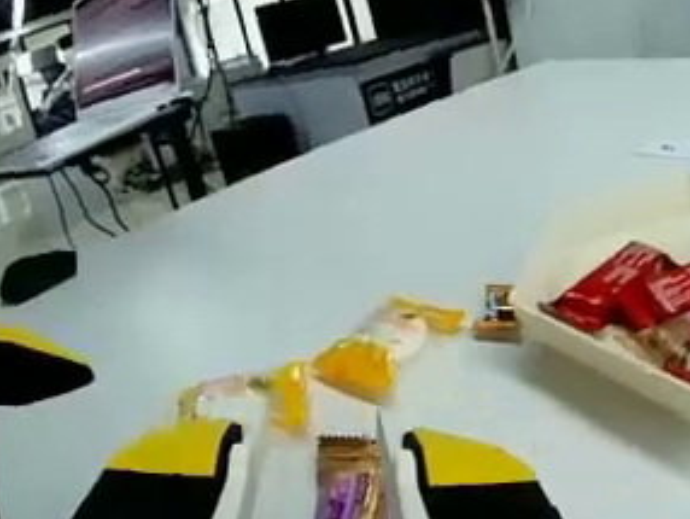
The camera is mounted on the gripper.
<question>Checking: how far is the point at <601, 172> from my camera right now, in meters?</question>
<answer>Around 0.424 m.</answer>
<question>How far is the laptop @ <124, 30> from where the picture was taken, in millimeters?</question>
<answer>Approximately 717 mm.</answer>
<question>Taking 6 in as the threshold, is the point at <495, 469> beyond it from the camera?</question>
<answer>no</answer>
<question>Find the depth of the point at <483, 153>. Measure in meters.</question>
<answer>That's 0.556 m.</answer>
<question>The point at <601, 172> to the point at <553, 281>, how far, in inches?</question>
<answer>Around 8.7 in.</answer>
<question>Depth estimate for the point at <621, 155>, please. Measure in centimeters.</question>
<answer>That's 44.6 cm.</answer>
